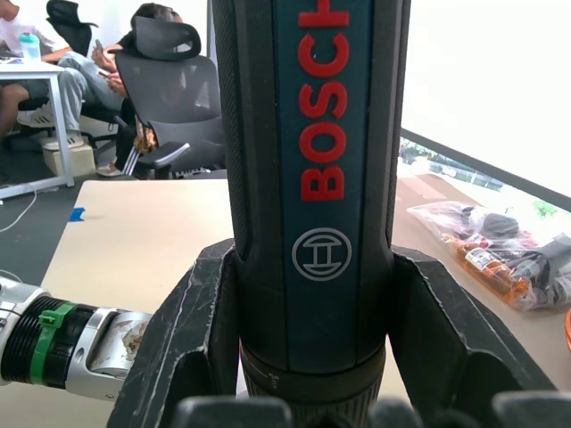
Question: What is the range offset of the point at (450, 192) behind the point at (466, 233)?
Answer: 8.5 in

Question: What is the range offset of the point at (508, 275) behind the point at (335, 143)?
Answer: 15.8 in

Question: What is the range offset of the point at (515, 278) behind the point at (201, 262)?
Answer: 14.9 in

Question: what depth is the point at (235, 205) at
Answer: 2.8 in

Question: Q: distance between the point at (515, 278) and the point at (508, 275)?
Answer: 0.3 in

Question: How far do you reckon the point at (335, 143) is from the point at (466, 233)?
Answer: 22.7 in

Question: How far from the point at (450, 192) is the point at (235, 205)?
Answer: 31.6 in

